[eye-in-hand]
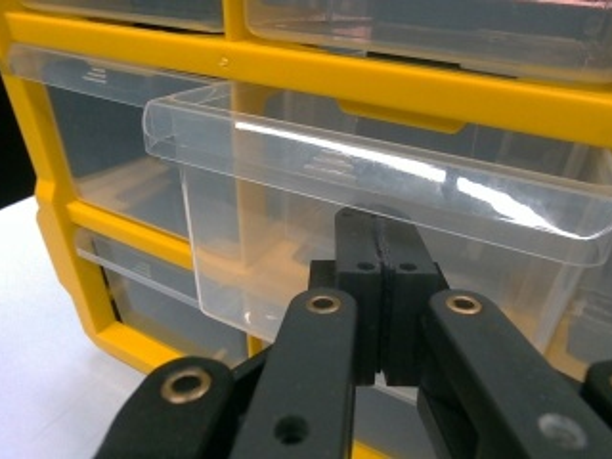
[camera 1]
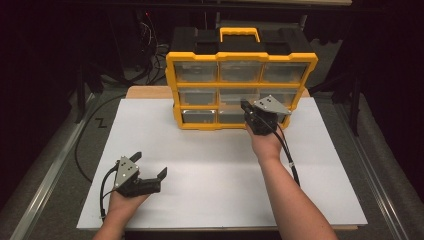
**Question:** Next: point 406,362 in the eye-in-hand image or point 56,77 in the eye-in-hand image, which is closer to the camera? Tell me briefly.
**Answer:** It looks like point 406,362 in the eye-in-hand image is nearer.

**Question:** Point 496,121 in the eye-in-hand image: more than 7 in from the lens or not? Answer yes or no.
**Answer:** No.

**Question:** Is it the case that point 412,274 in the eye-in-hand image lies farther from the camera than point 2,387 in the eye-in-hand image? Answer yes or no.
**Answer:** No.

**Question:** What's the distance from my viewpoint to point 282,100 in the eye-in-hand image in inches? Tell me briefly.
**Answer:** 5.8 in or so.

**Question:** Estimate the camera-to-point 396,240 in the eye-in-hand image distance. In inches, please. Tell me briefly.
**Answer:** Maybe 3.7 in.

